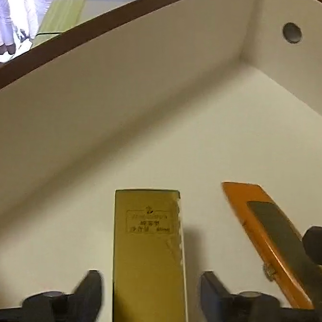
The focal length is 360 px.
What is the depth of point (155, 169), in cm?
27.4
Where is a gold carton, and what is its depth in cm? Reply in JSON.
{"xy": [150, 271], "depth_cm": 17.0}
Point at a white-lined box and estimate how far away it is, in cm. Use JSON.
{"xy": [65, 117], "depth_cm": 22.0}
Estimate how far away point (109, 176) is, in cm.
26.9
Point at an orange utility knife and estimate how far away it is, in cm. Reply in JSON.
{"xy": [272, 239], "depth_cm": 22.6}
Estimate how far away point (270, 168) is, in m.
0.278
